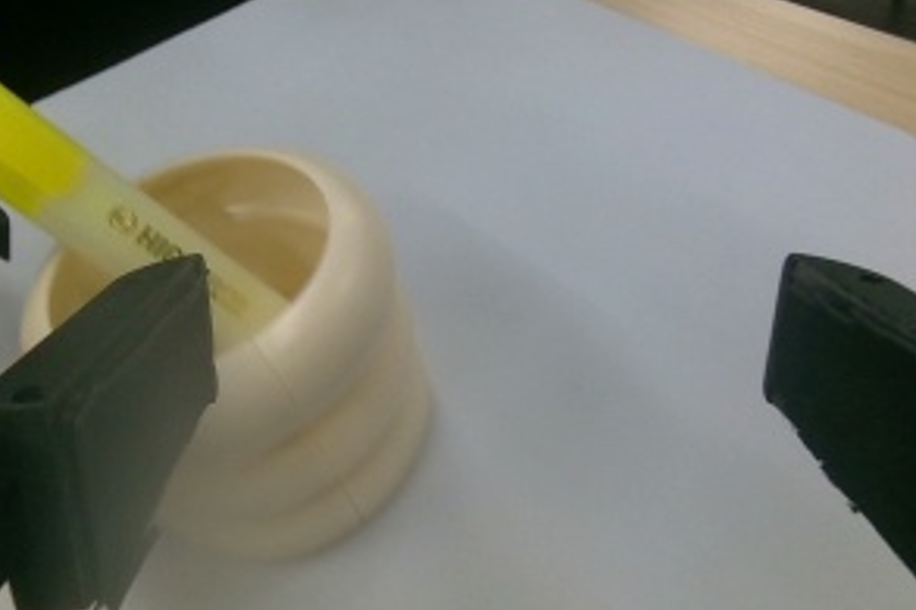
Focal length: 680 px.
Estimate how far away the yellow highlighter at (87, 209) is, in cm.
18.6
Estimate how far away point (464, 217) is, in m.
0.313
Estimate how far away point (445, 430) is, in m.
0.243
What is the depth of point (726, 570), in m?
0.199
